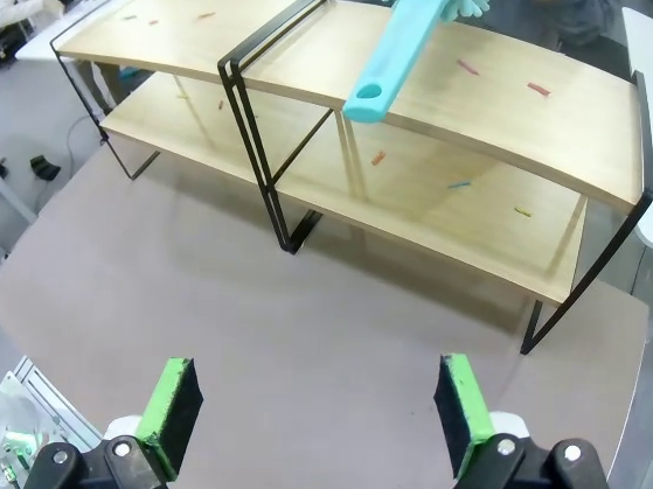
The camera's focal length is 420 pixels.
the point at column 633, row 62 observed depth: 90.5 cm
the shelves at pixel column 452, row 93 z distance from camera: 36.1 cm
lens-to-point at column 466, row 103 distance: 35.3 cm
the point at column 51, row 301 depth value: 69.2 cm
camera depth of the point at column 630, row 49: 94.0 cm
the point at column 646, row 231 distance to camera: 60.9 cm
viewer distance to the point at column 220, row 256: 70.3 cm
